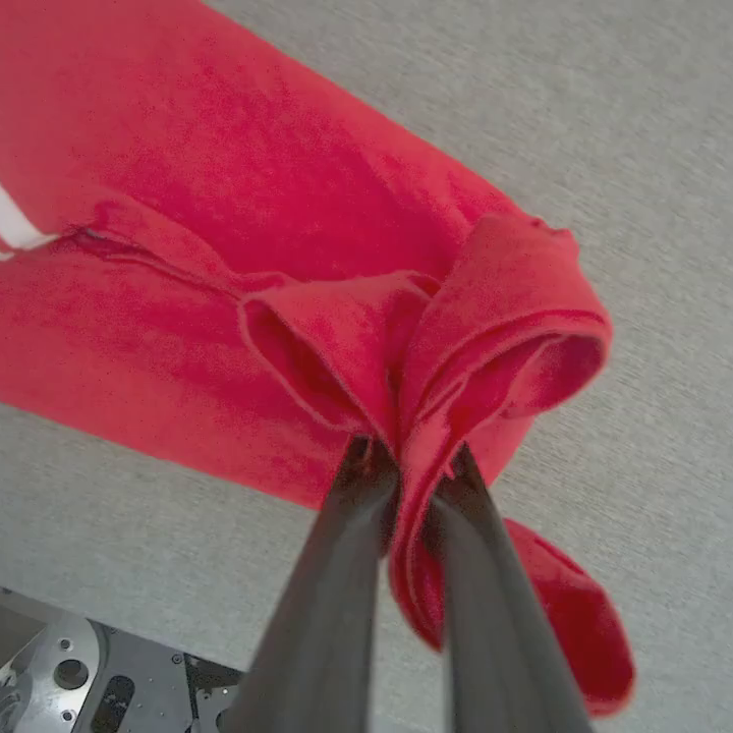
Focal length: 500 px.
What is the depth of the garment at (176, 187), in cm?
17.2
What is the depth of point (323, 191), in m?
0.168
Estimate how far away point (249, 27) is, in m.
0.168
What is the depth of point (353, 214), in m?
0.169
